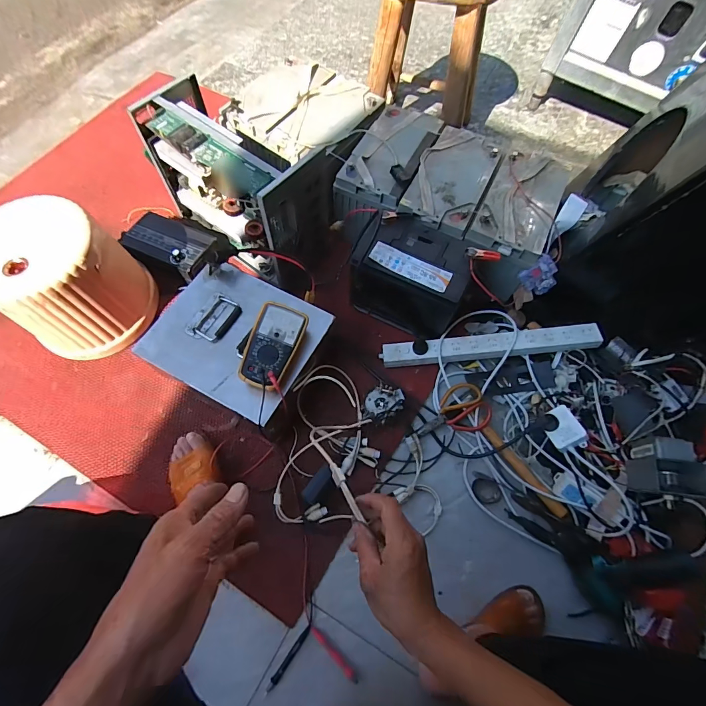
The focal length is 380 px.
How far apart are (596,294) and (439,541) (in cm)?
67.6

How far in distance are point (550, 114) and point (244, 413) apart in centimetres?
149.2

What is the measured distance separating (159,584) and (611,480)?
2.627 feet

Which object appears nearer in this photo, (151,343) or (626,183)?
(151,343)

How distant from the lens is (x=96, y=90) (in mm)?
1368

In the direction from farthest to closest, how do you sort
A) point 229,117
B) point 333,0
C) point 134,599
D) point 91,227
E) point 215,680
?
point 333,0
point 229,117
point 91,227
point 215,680
point 134,599

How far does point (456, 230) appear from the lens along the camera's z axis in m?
0.860

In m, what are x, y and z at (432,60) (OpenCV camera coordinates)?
(0.309, -1.135, 1.486)

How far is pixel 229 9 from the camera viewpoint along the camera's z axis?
1620 mm

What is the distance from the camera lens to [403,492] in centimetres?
79.8

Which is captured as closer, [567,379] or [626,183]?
[567,379]

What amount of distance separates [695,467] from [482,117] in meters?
1.229

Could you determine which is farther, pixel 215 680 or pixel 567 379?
pixel 567 379

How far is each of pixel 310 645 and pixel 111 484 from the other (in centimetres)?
50.9

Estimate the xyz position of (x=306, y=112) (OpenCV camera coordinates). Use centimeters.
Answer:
(-12.1, -61.9, 98.6)

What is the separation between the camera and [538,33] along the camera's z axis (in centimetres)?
159.7

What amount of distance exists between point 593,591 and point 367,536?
577 millimetres

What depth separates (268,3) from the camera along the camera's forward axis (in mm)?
1611

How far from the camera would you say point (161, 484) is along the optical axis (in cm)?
81.4

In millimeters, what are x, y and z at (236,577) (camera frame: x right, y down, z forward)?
(-222, 428, 730)

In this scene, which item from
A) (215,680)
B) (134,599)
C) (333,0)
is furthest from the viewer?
(333,0)

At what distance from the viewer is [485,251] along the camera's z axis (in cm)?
82.2

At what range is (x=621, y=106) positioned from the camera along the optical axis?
1.255m
